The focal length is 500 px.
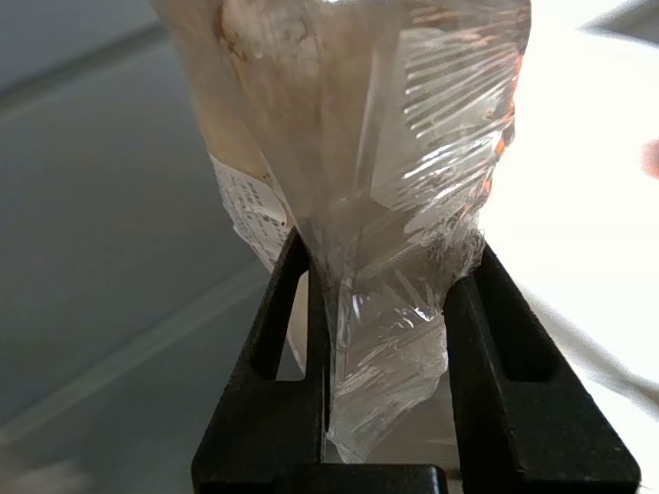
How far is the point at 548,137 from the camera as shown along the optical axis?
81.5 centimetres

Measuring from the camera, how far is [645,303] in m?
0.567

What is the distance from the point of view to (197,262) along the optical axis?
0.697m

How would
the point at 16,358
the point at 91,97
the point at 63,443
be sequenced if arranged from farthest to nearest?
1. the point at 63,443
2. the point at 16,358
3. the point at 91,97

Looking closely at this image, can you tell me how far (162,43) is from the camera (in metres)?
0.518

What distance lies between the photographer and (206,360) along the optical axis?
31.97 inches

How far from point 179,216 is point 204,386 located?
1.112ft

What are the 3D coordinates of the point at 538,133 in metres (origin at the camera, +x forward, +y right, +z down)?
(0.827, 0.350, -0.190)

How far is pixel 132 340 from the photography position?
705 mm

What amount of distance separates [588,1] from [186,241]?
1.079m

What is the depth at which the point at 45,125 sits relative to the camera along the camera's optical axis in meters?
0.497

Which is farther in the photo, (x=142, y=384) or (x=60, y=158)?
(x=142, y=384)

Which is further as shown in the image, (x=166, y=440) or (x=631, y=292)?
(x=166, y=440)

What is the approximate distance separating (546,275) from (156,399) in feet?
1.988

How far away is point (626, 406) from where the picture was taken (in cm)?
49.3

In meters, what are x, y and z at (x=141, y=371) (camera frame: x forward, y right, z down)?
(0.745, -0.277, 0.183)

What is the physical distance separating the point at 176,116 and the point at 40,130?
138mm

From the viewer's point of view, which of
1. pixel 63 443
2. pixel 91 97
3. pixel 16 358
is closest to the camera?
pixel 91 97

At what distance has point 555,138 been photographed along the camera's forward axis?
0.812 metres

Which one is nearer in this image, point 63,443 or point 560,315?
point 560,315

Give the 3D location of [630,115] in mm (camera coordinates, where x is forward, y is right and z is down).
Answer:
(813, 500, -219)

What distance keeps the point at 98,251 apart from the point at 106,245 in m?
0.012

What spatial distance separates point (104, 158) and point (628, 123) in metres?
0.783
